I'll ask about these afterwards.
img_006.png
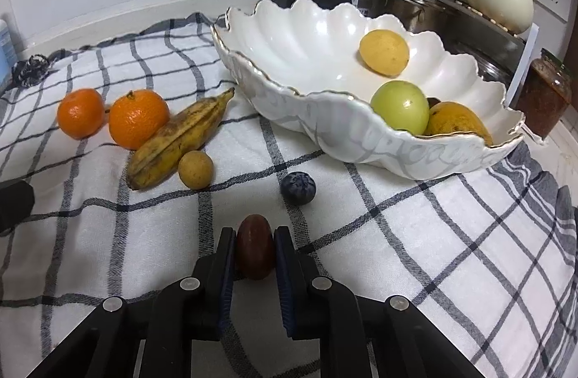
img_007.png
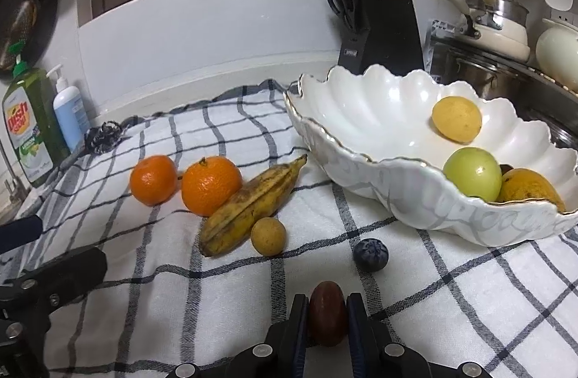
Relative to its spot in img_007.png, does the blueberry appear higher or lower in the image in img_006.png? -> Higher.
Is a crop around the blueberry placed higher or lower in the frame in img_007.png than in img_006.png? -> Lower.
